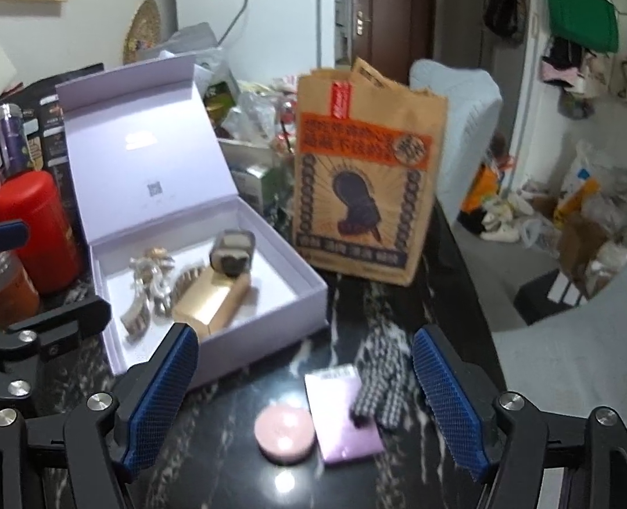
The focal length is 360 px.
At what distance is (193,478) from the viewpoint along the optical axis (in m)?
0.246

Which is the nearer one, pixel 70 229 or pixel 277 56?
pixel 70 229

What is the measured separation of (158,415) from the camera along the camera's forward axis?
3.21 inches

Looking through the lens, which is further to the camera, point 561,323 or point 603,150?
point 603,150

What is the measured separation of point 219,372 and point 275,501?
0.138m

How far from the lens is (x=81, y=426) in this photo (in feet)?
0.207

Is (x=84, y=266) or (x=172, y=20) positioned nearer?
(x=84, y=266)

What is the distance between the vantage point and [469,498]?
0.227 m

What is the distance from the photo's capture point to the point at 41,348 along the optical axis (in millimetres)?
103

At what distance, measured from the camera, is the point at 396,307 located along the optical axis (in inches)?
16.00

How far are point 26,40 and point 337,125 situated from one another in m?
0.649

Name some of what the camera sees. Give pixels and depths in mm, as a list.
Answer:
- purple card [343,413]: 286 mm
- red canister [35,230]: 347 mm
- brown paper bag [366,178]: 371 mm
- pink round compact [285,433]: 265 mm

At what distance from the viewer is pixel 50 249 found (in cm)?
37.5

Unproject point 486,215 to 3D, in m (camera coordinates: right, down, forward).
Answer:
(0.951, -0.201, 1.801)

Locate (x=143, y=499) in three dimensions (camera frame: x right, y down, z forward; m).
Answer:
(-0.139, 0.209, 0.222)

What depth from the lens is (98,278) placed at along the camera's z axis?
38.1 centimetres

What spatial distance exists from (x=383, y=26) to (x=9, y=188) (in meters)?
3.883

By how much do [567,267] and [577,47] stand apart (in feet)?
3.773
